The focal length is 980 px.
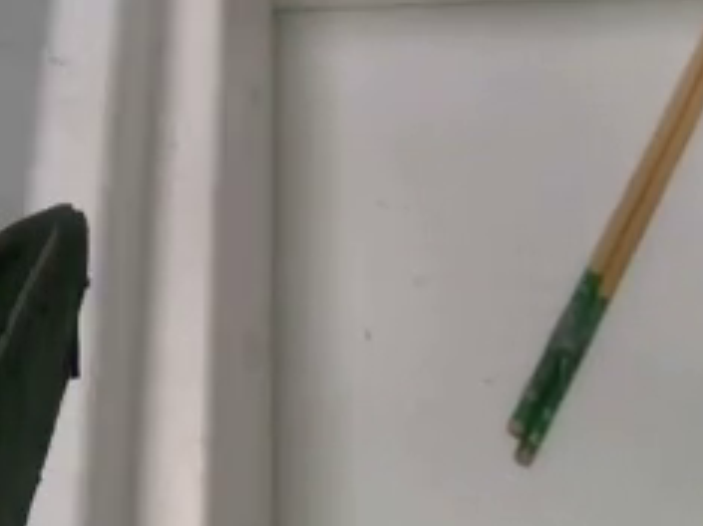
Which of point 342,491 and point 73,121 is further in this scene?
point 342,491

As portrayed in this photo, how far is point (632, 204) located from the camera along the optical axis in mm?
413

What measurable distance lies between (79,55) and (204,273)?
65 mm

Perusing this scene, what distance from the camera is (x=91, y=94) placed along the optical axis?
0.248 meters

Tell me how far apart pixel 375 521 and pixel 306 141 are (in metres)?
0.165

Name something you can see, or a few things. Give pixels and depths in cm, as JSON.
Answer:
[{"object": "chopsticks", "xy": [638, 222], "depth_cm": 41.2}]

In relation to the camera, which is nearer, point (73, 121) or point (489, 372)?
point (73, 121)

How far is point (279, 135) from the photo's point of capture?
0.428 m

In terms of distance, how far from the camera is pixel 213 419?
0.843ft

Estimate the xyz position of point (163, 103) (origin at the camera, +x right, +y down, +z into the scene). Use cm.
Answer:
(-5.4, -4.6, 28.4)

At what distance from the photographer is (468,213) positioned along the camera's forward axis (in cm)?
41.6

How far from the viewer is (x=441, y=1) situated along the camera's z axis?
433mm

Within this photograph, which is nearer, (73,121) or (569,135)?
(73,121)

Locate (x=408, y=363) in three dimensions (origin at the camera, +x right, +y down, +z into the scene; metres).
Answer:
(0.022, 0.039, 0.387)

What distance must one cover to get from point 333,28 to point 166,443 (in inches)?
9.88

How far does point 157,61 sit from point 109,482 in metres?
0.125

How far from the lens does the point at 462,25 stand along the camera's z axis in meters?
0.444

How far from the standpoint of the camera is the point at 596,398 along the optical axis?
379 millimetres
